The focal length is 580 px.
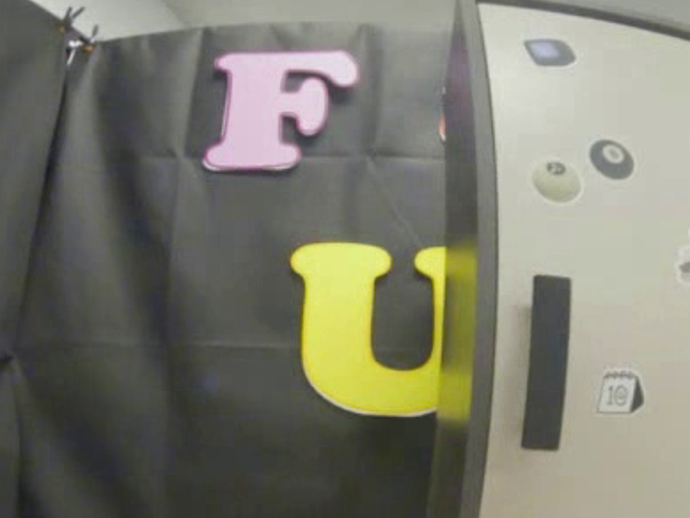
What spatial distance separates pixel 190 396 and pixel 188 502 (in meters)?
0.212

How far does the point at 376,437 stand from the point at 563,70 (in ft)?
2.273

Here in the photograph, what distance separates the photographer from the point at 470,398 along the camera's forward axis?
43.8cm

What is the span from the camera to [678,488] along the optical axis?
15.90 inches

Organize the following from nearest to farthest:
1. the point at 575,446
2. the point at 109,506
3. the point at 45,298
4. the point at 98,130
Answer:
the point at 575,446 < the point at 109,506 < the point at 45,298 < the point at 98,130

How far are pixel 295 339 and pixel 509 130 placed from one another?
23.08 inches

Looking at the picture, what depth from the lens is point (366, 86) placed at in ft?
3.716

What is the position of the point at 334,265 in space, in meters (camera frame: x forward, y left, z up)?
(0.983, 0.018, -0.011)

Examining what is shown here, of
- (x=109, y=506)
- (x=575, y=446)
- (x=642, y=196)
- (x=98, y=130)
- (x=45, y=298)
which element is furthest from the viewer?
(x=98, y=130)

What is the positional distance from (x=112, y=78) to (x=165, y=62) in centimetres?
12.2

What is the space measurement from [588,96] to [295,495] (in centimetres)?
79.3

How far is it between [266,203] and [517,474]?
2.455 feet

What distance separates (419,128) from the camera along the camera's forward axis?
3.609 feet

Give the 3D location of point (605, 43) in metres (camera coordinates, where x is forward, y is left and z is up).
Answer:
(0.531, -0.279, 0.286)

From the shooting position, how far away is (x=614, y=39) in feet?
1.748

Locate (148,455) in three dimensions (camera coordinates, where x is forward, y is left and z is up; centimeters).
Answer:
(86.8, 33.9, -37.0)

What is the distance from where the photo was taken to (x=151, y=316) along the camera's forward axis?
0.958 m

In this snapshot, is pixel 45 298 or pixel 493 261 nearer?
pixel 493 261

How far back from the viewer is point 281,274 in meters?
0.983

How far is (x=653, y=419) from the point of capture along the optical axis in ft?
1.378

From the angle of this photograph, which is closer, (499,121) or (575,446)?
(575,446)

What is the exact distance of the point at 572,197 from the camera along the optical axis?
47.1cm
